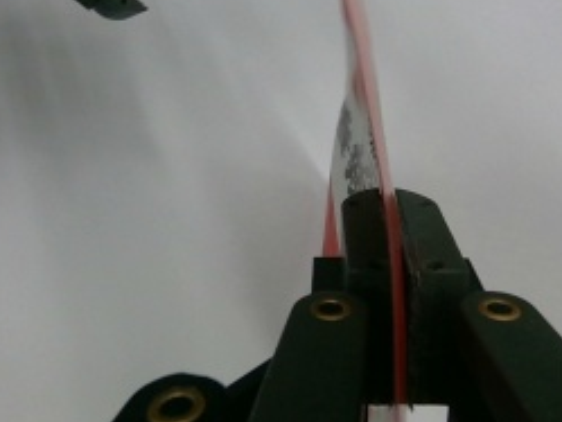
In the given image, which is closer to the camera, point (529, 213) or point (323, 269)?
point (323, 269)

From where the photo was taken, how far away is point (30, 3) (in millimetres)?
390

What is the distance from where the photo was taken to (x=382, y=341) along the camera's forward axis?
0.08m

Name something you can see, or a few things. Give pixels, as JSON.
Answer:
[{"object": "packet", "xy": [362, 143]}]

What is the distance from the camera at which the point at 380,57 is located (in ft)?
1.16

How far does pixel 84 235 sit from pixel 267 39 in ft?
0.61

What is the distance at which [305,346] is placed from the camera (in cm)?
6.4

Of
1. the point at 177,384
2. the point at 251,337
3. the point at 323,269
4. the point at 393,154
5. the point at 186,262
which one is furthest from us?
the point at 393,154

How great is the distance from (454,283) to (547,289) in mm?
247

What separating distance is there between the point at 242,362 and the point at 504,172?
204 mm

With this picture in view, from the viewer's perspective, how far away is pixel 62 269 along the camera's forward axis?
0.993 feet

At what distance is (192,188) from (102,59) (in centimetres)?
12.6

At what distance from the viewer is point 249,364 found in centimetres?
27.3

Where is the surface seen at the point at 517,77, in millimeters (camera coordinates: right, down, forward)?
(176, -99, 342)

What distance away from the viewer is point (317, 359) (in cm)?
6.2

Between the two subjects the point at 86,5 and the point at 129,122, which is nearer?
the point at 86,5

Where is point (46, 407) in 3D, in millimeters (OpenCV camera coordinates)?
(-120, 102, 273)

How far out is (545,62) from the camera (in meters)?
0.35
